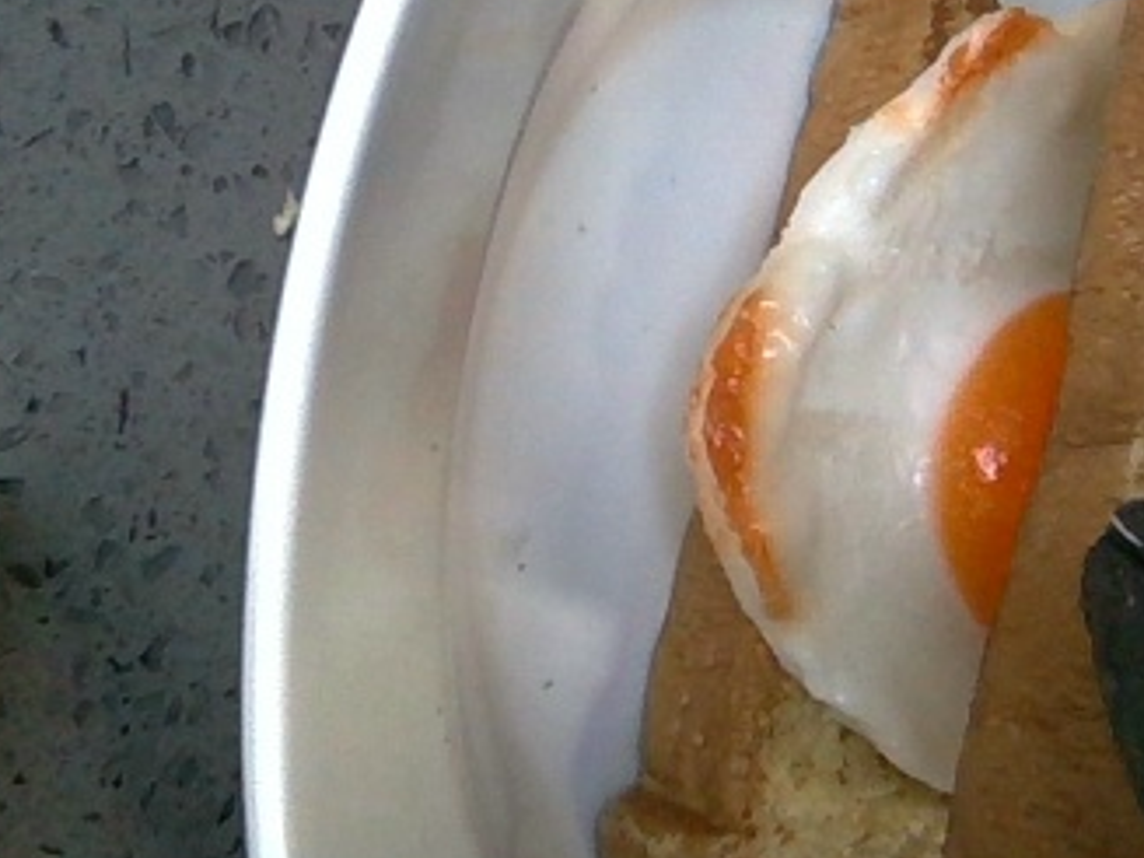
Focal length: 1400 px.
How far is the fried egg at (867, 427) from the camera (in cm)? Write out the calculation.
Physical size ≈ 6.9 cm
Edge pixels: (798, 678), (980, 20)
Size in the image = √((980 - 798)² + (678 - 20)²) = 683 px
Depth = focal length × physical size / size in the image = 1400 × 6.9 / 683 = 14.1 cm
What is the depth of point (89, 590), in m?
0.11
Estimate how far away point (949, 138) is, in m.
0.14
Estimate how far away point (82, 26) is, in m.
0.11
